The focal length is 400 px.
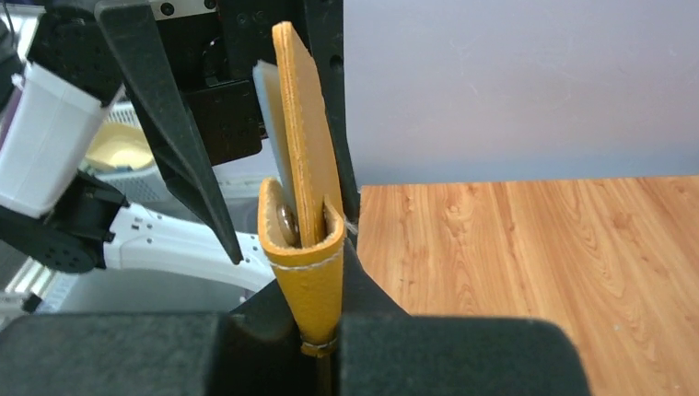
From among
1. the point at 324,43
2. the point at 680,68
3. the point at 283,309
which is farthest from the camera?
the point at 680,68

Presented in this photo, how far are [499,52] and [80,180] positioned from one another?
0.585 meters

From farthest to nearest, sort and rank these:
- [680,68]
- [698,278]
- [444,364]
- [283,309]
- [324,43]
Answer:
1. [680,68]
2. [698,278]
3. [324,43]
4. [283,309]
5. [444,364]

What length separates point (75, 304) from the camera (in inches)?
25.33

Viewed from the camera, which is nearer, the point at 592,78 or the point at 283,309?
the point at 283,309

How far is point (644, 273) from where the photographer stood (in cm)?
57.5

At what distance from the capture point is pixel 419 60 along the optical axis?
0.618 metres

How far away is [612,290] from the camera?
1.838 ft

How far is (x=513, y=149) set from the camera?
2.371ft

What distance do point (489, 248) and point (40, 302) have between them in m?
0.744

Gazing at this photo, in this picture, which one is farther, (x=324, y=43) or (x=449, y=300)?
(x=449, y=300)

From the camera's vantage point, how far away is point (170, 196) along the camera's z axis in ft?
2.494

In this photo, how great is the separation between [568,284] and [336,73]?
0.530 metres

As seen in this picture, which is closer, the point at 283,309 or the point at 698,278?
the point at 283,309

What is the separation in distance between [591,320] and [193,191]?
550mm

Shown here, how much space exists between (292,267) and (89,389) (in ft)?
0.135

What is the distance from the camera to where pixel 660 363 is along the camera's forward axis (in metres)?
0.487

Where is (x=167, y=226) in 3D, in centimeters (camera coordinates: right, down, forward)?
(-20.7, 3.2, 44.8)

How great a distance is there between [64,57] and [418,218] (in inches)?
21.66

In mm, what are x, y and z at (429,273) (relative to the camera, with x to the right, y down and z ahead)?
(124, 117, 615)

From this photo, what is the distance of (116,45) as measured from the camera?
0.518 feet

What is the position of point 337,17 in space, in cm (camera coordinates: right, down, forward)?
(-0.6, -9.1, 19.8)

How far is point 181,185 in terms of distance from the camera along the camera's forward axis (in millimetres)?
214
